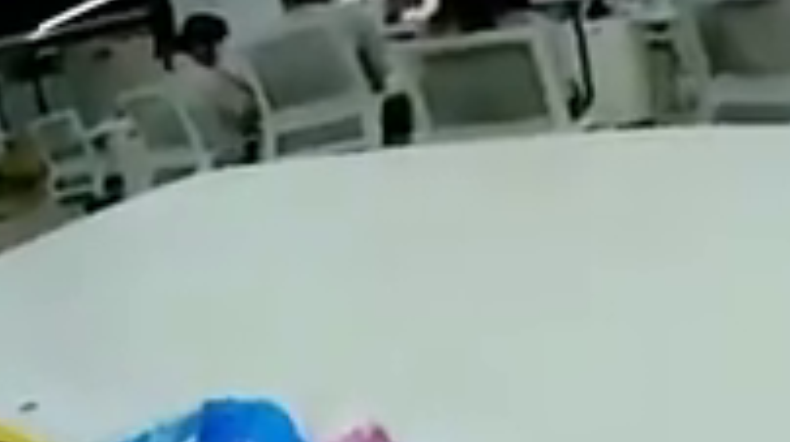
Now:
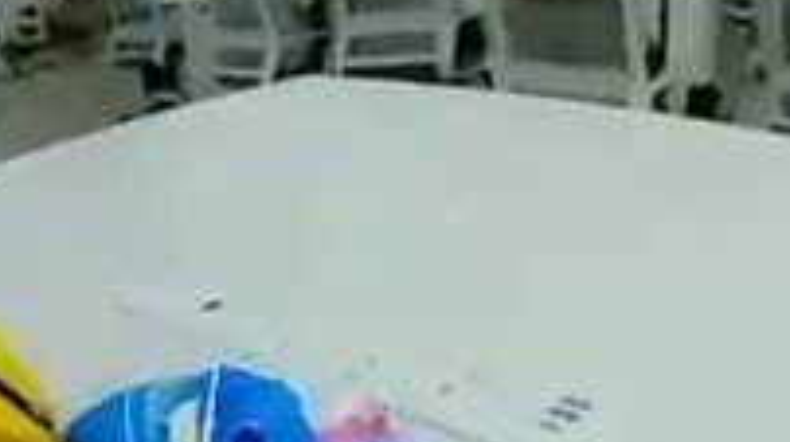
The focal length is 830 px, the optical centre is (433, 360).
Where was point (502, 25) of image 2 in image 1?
[421, 95]
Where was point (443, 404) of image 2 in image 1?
out of view
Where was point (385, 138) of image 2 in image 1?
[259, 214]
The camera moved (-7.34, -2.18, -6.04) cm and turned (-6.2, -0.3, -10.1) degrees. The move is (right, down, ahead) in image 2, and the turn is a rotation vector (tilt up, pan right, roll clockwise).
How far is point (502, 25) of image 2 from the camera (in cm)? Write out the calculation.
Match in image 1: (421, 95)
Lens distortion: too large to triangulate
Depth ≈ 249.2 cm
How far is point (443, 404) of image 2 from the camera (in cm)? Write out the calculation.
Match in image 1: out of view, so can't triangulate
Depth ≈ 34.8 cm
